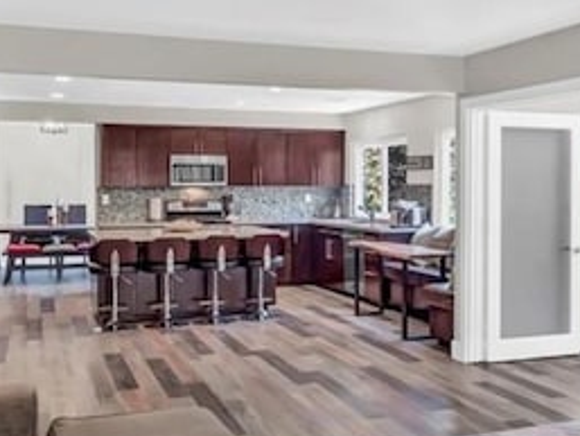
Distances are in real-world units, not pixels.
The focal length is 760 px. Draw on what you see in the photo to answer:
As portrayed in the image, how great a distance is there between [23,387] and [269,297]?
5.48 meters

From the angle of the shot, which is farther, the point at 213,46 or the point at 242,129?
the point at 242,129

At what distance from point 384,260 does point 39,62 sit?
4.47 meters

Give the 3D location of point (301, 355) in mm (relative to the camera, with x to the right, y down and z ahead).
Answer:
(111, 1168, 6567)

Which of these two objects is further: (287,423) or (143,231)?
(143,231)

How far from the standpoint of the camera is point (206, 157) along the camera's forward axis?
11.3m

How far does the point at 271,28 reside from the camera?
500 cm

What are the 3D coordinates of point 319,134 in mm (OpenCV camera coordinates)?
(473, -1291, 11723)

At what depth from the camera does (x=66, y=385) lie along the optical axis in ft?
18.9

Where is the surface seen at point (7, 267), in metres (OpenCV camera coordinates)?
(-4.10, 0.71, 11.62)

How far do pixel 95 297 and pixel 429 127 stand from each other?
438 centimetres

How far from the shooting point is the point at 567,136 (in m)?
6.34

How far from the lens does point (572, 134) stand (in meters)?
6.34

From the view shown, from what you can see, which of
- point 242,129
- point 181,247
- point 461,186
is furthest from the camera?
point 242,129

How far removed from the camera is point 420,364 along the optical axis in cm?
613

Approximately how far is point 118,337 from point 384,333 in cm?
255

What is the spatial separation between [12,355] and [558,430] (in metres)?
4.51

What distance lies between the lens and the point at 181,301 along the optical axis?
8.25 meters

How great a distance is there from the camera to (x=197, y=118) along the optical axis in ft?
37.5

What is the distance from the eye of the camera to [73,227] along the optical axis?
11.7 m

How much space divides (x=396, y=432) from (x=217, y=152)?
7.42m

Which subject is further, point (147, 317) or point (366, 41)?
point (147, 317)

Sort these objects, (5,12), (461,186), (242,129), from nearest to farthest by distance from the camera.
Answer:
(5,12), (461,186), (242,129)
